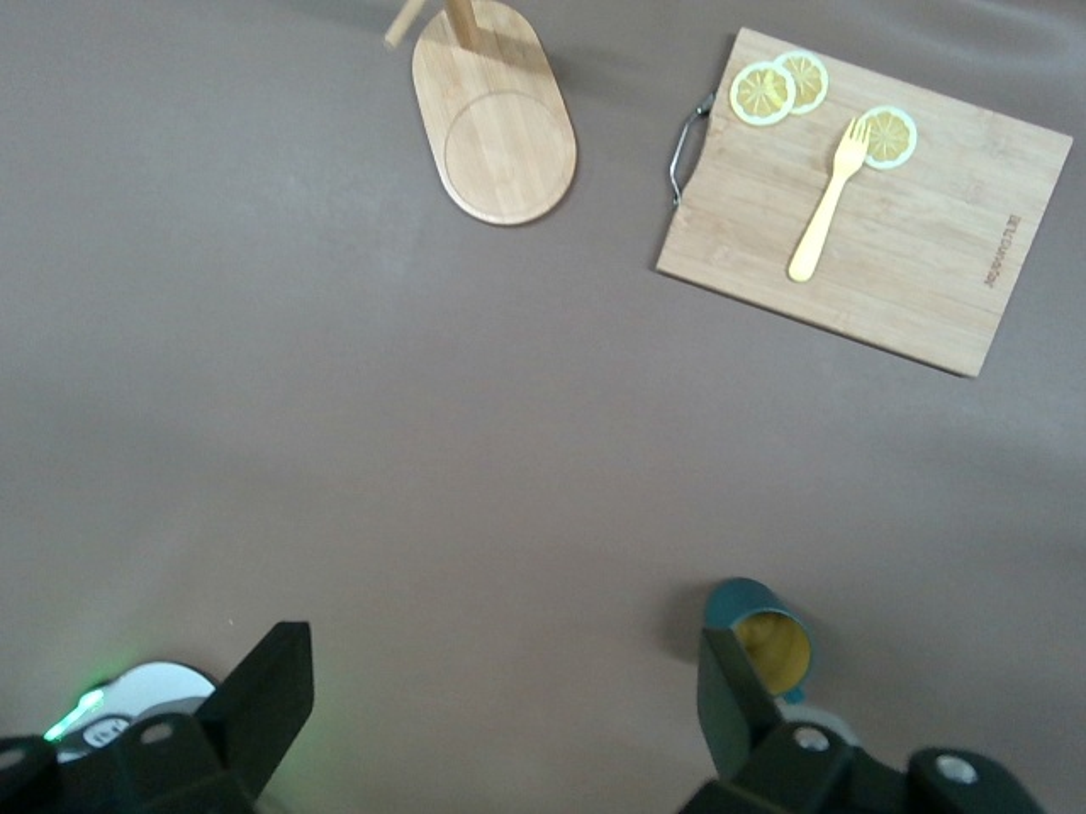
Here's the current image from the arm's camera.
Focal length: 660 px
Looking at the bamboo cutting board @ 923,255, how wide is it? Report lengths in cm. 24.1 cm
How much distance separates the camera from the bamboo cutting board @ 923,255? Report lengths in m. 0.626 m
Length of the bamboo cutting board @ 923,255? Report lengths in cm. 34.9 cm
